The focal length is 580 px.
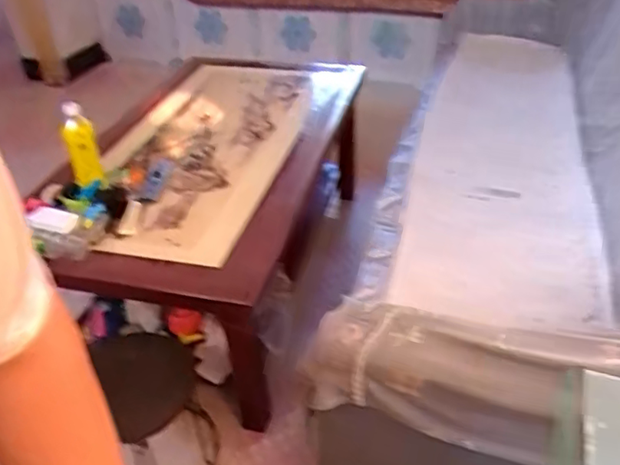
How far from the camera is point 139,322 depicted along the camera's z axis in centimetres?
148.4

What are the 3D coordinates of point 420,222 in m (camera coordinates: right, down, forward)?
(0.321, -0.030, 1.685)

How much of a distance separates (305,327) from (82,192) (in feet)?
2.180

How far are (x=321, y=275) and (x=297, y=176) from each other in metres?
0.778

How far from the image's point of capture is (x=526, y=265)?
1420 millimetres

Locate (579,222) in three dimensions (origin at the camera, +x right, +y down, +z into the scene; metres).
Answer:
(0.648, -0.025, 1.398)

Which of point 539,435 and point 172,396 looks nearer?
point 539,435

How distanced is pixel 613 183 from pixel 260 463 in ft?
3.621

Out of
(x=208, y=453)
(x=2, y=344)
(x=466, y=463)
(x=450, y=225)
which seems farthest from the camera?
(x=450, y=225)

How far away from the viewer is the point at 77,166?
4.412 feet

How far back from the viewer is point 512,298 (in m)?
1.309

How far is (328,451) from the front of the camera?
120.2 centimetres

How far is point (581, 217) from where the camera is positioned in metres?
1.405

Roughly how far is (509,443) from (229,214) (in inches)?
30.55

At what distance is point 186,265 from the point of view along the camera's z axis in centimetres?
117.9

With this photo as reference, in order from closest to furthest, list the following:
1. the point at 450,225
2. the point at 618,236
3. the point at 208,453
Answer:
the point at 618,236 → the point at 208,453 → the point at 450,225

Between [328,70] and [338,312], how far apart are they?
123.7 cm

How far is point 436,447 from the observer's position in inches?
42.37

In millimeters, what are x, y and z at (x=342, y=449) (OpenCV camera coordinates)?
(66, 440, 1181)

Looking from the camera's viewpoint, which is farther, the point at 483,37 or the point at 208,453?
the point at 483,37

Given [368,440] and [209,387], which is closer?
[368,440]

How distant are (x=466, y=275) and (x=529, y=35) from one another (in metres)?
1.662

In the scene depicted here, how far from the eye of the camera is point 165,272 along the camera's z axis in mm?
1181
